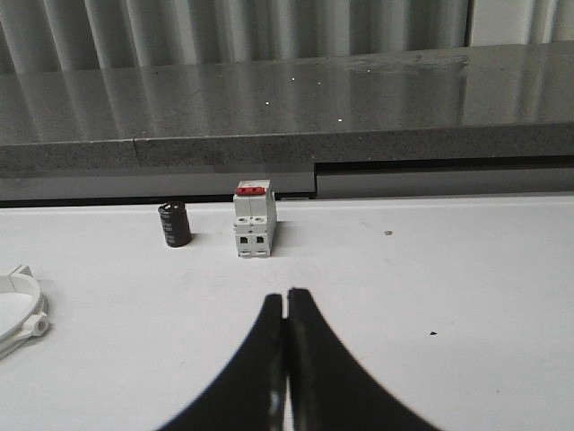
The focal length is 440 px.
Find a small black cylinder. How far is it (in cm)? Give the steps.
Pixel: (172, 211)
Endpoints: (170, 202), (180, 246)
Size in pixels = √((180 - 170)² + (246 - 202)²) = 45 px
Physical size ≈ 5.2 cm
Distance = focal length · physical size / size in pixels = 440 · 5.2 / 45 = 50.8 cm
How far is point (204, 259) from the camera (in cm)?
48.0
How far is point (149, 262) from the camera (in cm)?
48.5
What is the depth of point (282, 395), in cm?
7.3
